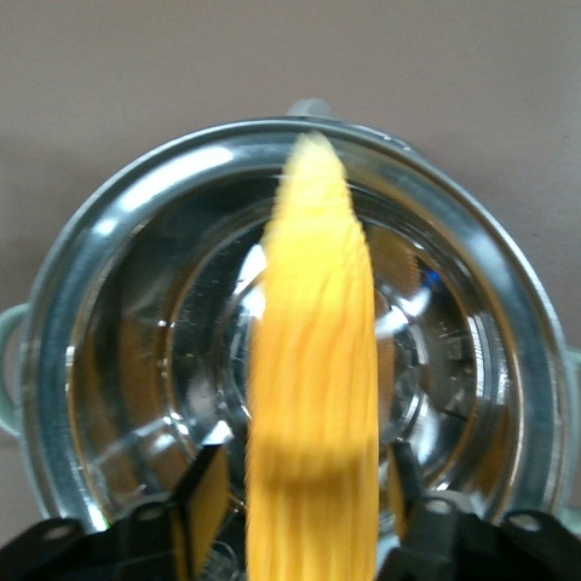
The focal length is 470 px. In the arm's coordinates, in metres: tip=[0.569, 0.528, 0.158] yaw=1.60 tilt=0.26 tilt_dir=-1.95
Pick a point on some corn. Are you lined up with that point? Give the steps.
Corn: at (312, 448)
Spot straight below the gripper: (307, 462)
Offset right in the picture ≈ 0.002 m
Offset up in the picture ≈ 0.005 m
Picture right, in the arm's axes = (cos(yaw), sin(yaw)) = (cos(1.60), sin(1.60)) = (-0.029, 1.000)
Picture up, in the arm's axes = (-sin(yaw), cos(yaw)) = (-1.000, -0.029)
Move = offset right · picture right + offset up · picture up = 0.002 · (-0.029, 1.000) + 0.005 · (-1.000, -0.029) = (-0.005, 0.002) m
Goal = tip + move = (0.569, 0.528) + (-0.005, 0.002) = (0.564, 0.530) m
Length of the move = √((-0.005)² + 0.002²) = 0.005 m
Lined up (within 0.02 m)? 0.005 < 0.02, so yes
